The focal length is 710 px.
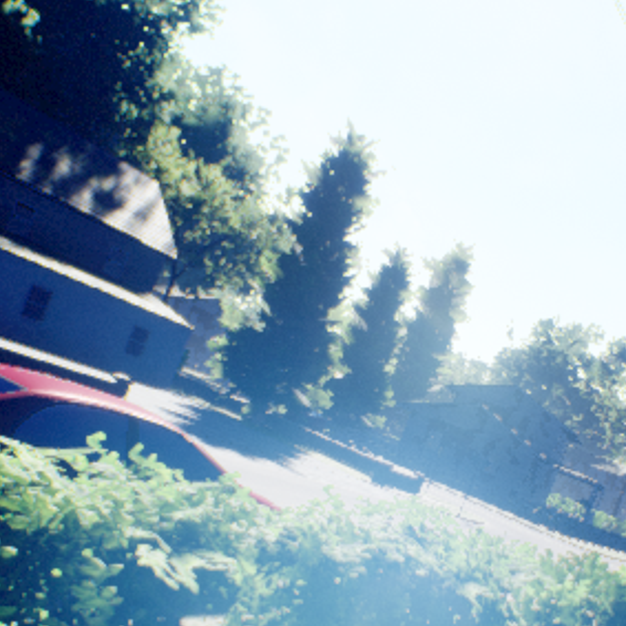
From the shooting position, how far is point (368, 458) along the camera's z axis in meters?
32.4

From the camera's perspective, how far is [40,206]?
129 ft

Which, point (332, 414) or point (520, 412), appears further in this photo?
point (520, 412)

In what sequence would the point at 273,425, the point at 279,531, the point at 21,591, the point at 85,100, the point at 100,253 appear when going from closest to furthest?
the point at 21,591
the point at 279,531
the point at 273,425
the point at 100,253
the point at 85,100

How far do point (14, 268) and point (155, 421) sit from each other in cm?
2900

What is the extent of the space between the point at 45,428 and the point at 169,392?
1224 inches

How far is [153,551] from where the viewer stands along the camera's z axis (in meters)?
2.53

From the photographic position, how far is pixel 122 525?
8.25 ft

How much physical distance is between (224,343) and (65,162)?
13.3 meters

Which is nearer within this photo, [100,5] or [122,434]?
[122,434]

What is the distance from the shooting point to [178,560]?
2.60 m

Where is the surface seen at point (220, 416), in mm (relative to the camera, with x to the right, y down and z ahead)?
(-4075, 5011, 33428)

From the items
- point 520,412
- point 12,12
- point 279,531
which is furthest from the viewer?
point 520,412

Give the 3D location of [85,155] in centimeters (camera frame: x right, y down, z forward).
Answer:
(-1203, -806, 4418)

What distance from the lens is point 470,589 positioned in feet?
13.0

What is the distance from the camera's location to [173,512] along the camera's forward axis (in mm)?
2852

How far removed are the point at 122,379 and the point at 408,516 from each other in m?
16.9

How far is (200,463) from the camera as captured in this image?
733cm

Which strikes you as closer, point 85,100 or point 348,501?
point 348,501

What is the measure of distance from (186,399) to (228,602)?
3024 centimetres

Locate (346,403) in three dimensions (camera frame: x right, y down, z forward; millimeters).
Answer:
(2735, 7253, 54581)

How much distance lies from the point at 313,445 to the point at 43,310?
1354 centimetres

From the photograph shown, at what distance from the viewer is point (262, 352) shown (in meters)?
36.0
